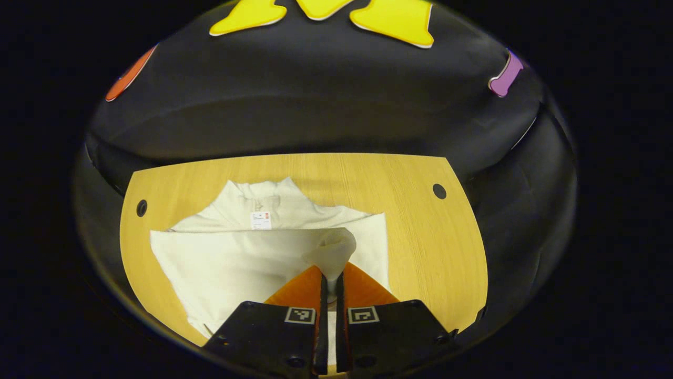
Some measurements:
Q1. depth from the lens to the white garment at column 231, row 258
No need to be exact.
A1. 25 cm.

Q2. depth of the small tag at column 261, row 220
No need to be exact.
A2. 31 cm.

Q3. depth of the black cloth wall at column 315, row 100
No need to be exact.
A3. 29 cm.

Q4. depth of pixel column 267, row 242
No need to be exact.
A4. 27 cm.

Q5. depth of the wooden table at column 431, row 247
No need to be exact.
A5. 34 cm.

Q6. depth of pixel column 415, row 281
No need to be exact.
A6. 29 cm.

